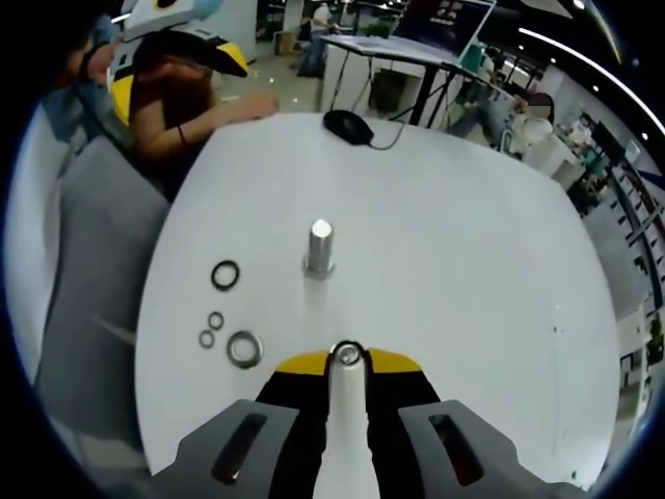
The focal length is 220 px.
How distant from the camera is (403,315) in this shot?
0.213 meters

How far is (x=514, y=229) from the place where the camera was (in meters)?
0.311

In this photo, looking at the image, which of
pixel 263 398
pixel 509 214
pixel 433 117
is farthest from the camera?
pixel 433 117

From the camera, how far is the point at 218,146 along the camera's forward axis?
1.058 feet

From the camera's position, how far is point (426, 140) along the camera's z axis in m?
0.406

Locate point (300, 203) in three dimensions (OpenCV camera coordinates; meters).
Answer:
(-0.051, -0.064, 0.270)

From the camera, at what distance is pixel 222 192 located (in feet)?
0.874

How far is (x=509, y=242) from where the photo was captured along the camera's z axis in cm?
29.1

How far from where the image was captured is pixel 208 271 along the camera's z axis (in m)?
0.209

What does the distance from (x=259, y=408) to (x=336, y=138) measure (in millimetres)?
398

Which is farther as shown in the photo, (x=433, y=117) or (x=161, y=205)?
(x=433, y=117)

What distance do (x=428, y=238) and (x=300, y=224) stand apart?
0.527ft

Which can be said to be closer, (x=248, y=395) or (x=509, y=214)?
(x=248, y=395)

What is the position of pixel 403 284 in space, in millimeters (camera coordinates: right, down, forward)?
(68, 33, 231)

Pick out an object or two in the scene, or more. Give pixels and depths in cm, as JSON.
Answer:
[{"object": "small washer", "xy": [347, 353], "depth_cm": 12.2}]

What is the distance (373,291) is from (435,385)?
0.395 feet

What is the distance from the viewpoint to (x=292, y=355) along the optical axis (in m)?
0.182

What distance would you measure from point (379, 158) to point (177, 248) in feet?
1.087
